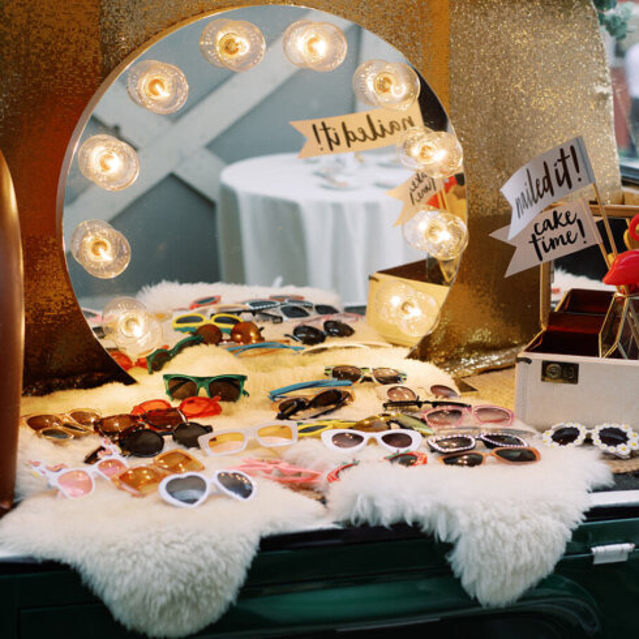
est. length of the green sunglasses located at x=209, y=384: 0.13 m
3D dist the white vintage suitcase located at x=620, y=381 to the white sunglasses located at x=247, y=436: 0.56 m
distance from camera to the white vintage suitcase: 2.04 m
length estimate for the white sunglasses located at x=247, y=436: 0.15 m
